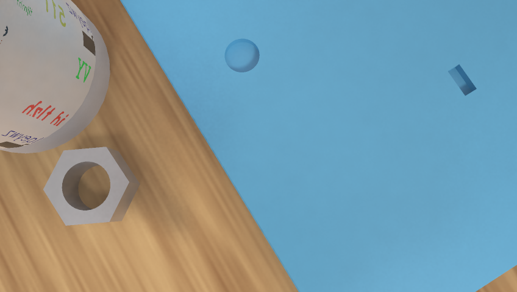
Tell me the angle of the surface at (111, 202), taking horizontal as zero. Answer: approx. 0°
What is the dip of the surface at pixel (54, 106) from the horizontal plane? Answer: approx. 90°
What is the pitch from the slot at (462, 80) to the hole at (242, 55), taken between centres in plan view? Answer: approx. 7.8 cm
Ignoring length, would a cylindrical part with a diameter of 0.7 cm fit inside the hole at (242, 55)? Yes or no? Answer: yes
